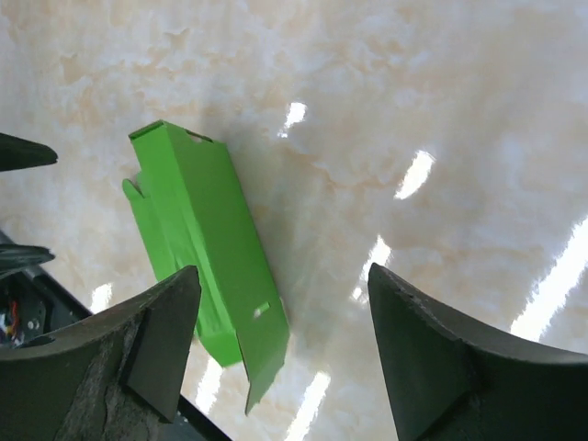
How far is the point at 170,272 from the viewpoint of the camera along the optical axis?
0.33m

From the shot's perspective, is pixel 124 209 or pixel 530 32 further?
pixel 124 209

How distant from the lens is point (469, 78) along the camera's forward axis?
19.4cm

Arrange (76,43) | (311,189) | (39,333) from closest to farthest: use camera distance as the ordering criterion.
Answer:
(311,189), (76,43), (39,333)

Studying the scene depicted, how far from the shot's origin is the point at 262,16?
248 mm

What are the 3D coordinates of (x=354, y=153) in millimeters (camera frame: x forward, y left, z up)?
(231, -39, 45)

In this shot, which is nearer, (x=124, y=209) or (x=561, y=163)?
(x=561, y=163)

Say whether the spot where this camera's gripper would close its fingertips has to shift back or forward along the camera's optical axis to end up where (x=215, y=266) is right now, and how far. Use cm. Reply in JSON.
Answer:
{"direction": "forward", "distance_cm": 5.2}

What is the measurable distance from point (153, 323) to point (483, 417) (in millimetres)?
78

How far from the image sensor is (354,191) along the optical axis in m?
0.23

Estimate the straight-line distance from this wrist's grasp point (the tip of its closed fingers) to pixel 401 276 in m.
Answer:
0.11

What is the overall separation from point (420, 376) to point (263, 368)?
0.14 m

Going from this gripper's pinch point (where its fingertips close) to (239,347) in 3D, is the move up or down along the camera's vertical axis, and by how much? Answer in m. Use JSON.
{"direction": "down", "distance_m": 0.048}

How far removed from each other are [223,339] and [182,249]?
0.181 feet

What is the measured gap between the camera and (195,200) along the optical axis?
206 millimetres

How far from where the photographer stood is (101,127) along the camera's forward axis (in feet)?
1.14

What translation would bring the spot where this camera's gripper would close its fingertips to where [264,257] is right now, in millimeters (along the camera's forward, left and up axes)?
(121, 19, -5)

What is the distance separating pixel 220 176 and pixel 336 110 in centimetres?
8.9

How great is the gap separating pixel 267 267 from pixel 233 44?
0.17 m

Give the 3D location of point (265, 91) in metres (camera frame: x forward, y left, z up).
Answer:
(0.256, 0.021, 0.094)

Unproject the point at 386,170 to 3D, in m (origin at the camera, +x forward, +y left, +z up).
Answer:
(0.223, -0.057, 0.033)

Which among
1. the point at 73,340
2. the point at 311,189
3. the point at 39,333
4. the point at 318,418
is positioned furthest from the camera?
the point at 39,333

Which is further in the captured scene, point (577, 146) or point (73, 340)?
point (577, 146)

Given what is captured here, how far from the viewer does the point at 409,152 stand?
215 millimetres

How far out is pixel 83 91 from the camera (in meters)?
0.35

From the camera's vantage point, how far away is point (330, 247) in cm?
24.9

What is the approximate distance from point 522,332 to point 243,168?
20.9 centimetres
